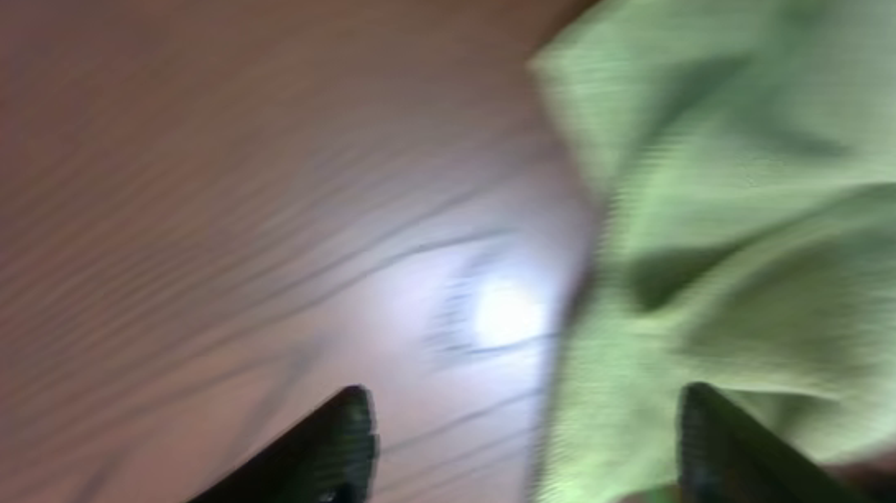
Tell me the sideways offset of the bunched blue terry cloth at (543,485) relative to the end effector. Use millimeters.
No bunched blue terry cloth visible.

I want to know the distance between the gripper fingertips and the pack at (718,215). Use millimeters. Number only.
Not visible.

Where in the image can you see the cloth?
(788,216)

